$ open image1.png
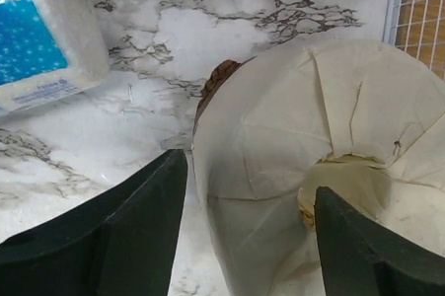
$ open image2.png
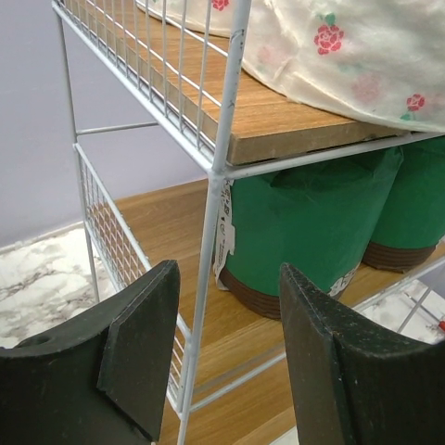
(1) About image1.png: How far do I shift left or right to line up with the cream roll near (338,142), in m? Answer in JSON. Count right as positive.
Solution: {"right_m": 0.034}
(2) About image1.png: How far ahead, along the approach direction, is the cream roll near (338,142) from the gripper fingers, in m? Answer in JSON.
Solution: {"value_m": 0.008}
